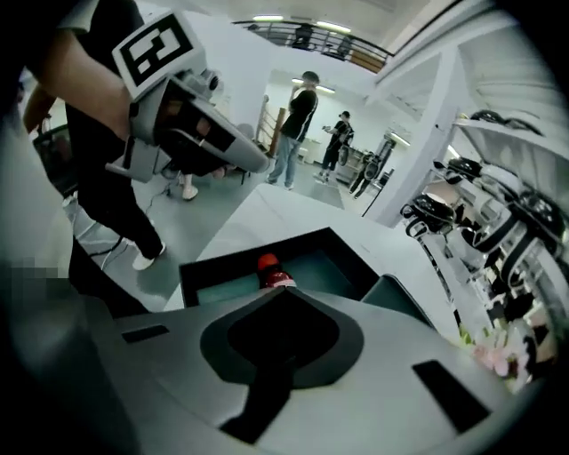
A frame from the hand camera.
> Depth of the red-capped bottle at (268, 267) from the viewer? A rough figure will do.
0.17 m
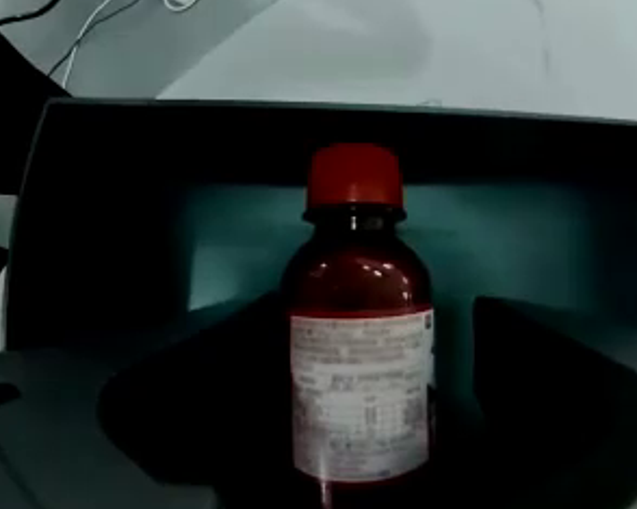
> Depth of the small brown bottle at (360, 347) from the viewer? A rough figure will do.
0.08 m
